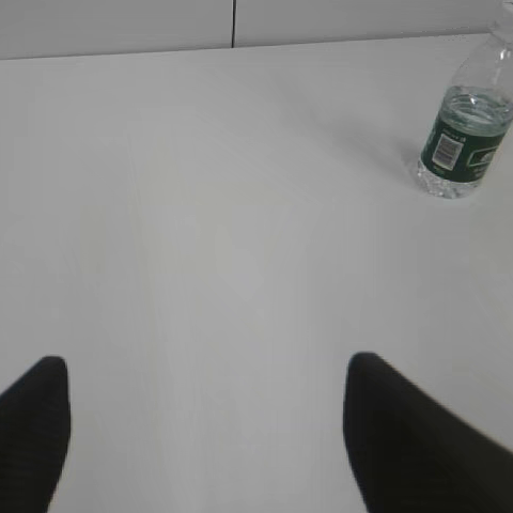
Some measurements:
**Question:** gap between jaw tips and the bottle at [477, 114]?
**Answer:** Estimated at 17.0 inches.

